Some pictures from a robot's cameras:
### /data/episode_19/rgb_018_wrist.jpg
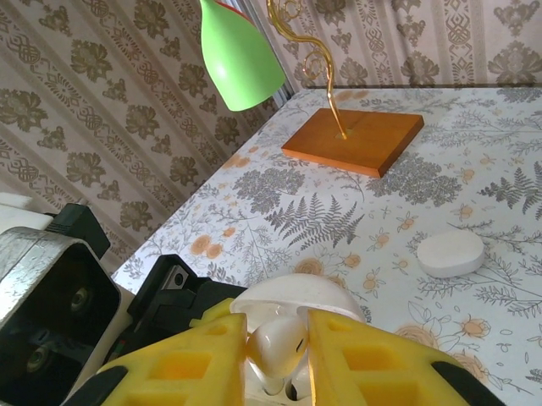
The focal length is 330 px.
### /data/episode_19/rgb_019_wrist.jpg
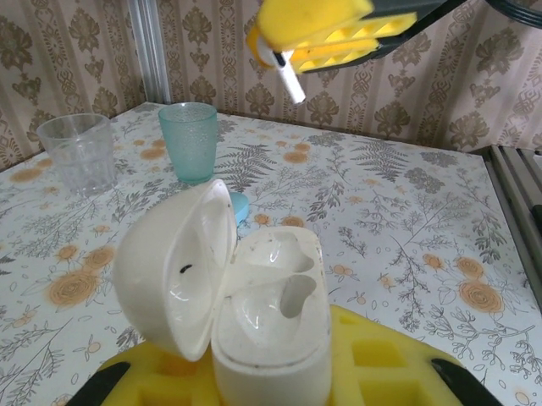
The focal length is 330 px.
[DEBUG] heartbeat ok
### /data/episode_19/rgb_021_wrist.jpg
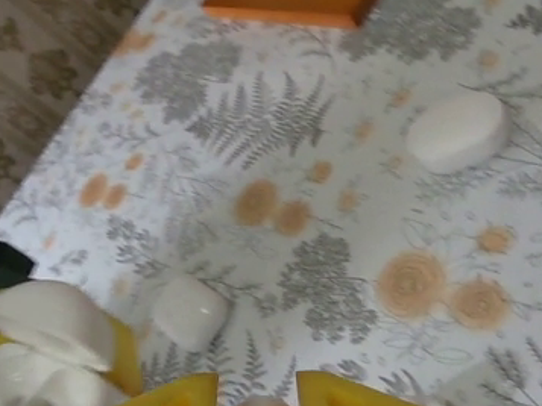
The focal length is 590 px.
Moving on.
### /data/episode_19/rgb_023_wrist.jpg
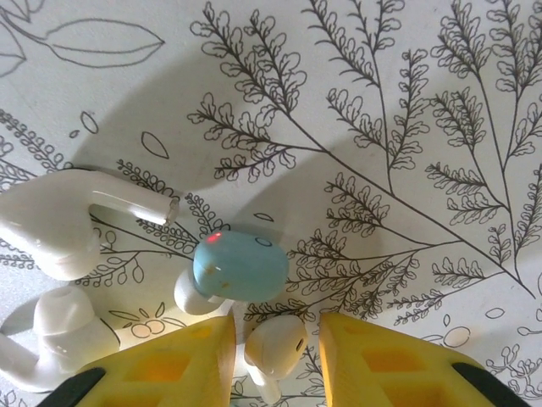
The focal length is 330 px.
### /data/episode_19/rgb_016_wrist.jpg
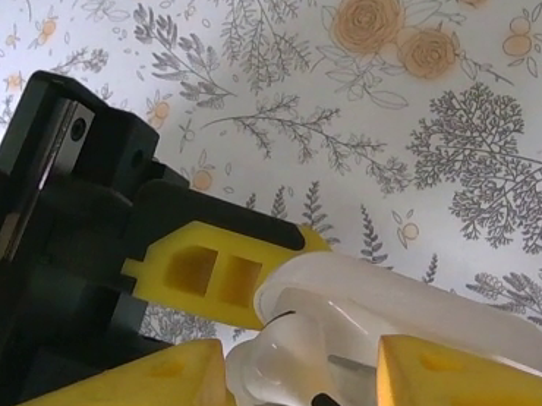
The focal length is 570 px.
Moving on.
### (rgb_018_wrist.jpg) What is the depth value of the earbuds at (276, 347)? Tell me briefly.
Approximately 8.5 cm.

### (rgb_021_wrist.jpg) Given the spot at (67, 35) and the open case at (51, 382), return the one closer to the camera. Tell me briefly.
The closer one is the open case at (51, 382).

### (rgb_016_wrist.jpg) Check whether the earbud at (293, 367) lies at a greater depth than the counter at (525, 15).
No

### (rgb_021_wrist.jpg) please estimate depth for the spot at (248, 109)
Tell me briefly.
About 51.7 cm from the camera.

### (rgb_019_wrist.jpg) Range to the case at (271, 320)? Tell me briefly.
About 5.7 cm.

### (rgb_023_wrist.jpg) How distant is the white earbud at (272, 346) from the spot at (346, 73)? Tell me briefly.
Looks like 6.8 cm.

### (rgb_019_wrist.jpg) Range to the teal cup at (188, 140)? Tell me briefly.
It's 42.8 cm away.

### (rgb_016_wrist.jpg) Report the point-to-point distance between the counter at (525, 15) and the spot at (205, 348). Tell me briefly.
That's roughly 24.5 cm.

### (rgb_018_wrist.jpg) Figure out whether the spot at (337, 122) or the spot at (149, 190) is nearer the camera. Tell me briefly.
Closer: the spot at (337, 122)

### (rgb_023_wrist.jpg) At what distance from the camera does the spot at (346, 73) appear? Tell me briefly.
About 6.9 cm from the camera.

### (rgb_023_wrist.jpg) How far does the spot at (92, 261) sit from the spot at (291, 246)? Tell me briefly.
Somewhere around 4.6 cm.

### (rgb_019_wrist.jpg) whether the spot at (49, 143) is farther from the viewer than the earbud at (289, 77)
Yes

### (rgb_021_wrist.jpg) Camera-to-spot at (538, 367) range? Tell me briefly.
Roughly 29.3 cm from the viewpoint.

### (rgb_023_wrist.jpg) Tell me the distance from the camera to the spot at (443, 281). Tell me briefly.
It's roughly 9.6 cm from the lens.

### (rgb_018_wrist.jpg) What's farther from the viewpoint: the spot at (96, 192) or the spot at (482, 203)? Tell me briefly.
My answer is the spot at (96, 192).

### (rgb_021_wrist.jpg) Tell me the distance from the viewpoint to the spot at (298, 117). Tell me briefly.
47.6 cm.

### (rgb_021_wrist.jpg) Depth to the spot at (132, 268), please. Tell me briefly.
The spot at (132, 268) sits about 49.9 cm away.

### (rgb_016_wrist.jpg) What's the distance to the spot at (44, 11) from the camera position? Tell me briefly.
Maybe 43.1 cm.

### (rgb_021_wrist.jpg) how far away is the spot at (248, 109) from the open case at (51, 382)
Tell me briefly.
It comes to 37.7 cm.

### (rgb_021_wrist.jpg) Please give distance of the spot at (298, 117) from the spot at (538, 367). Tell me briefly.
Straight line: 25.9 cm.

